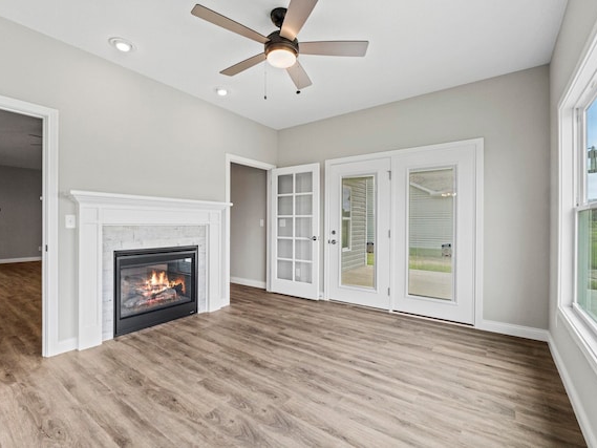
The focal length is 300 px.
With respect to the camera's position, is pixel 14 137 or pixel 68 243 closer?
pixel 68 243

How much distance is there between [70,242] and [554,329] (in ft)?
14.4

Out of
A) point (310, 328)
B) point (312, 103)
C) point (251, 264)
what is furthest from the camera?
point (251, 264)

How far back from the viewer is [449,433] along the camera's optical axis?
1673 millimetres

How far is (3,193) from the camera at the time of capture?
8470mm

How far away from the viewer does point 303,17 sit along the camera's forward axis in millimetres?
1951

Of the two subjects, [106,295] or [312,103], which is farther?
[312,103]

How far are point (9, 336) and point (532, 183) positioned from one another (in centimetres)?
551

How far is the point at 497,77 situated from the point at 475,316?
2627 millimetres

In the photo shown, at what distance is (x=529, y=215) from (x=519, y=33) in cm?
169

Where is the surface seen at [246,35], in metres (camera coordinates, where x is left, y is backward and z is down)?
(0.38, -2.21, -1.37)

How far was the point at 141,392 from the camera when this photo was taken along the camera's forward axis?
2120mm

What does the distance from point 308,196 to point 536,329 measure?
10.5 ft

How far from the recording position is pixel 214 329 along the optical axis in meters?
3.32

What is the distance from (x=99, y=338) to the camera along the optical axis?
2949 millimetres

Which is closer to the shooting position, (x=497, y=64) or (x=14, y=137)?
(x=497, y=64)

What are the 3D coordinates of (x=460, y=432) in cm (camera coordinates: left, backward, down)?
(-92, -168, 118)

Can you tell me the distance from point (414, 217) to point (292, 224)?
6.41 ft

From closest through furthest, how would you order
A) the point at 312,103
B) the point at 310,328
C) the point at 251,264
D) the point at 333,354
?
the point at 333,354 → the point at 310,328 → the point at 312,103 → the point at 251,264

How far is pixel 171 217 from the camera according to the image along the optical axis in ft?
11.8

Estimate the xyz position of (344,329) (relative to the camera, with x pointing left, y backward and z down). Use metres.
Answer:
(-0.51, -3.31, 1.17)

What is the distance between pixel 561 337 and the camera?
2249 millimetres

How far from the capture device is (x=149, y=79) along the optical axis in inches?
136
